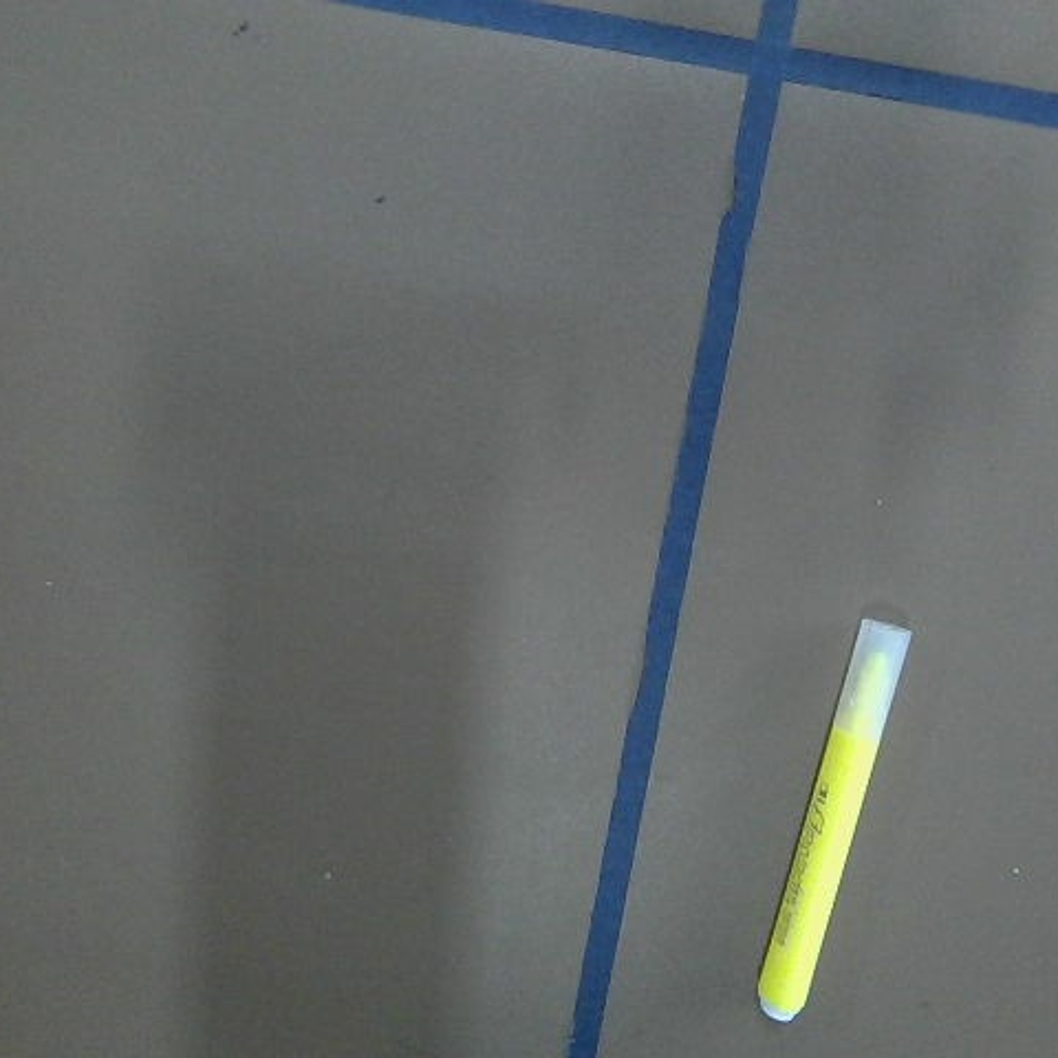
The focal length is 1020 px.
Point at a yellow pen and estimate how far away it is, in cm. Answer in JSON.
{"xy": [878, 660], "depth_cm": 32.3}
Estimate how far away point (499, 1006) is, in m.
0.34
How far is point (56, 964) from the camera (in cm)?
34.2
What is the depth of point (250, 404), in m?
0.32
